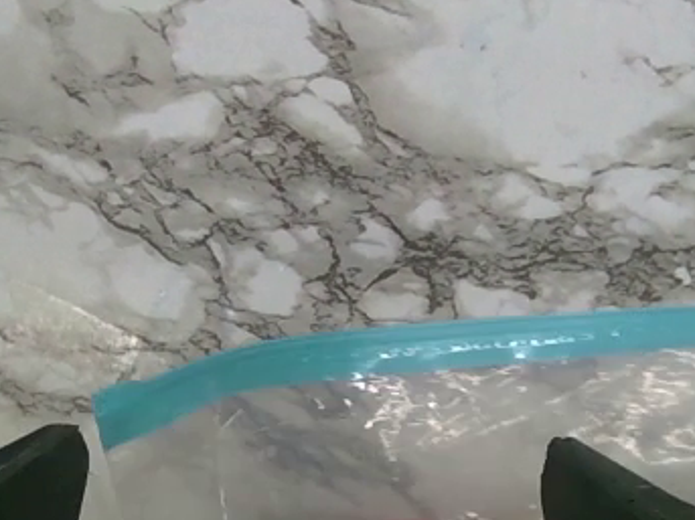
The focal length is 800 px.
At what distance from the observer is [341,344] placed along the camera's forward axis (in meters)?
0.214

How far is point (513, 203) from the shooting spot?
32.6 cm

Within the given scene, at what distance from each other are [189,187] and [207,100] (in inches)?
1.36

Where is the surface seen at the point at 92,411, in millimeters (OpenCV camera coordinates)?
(-93, 55, 283)

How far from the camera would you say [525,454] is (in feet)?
1.012

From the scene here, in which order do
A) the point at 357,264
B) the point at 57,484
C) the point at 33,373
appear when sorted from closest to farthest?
1. the point at 57,484
2. the point at 33,373
3. the point at 357,264

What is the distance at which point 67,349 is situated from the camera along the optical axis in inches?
11.25

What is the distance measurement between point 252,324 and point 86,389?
0.065m

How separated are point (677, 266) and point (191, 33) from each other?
21.8cm

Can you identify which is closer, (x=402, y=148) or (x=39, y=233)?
(x=39, y=233)

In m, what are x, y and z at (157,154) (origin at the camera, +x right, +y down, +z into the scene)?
(-0.072, -0.039, 0.304)

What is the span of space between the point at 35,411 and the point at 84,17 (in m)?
0.149

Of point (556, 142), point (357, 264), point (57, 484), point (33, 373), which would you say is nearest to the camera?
point (57, 484)

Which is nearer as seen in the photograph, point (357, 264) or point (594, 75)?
point (357, 264)

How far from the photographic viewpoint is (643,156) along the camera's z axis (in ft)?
1.115

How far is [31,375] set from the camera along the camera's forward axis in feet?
0.925

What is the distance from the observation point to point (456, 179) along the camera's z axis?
0.323m

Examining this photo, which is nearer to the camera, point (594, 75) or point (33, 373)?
point (33, 373)

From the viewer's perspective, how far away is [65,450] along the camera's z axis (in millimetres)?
135

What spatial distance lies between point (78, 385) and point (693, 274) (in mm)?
252

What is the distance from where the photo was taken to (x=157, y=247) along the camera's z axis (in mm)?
298

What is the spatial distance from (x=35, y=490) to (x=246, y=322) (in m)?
0.179

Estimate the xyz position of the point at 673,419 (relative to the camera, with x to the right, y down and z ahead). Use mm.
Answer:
(135, 66, 322)
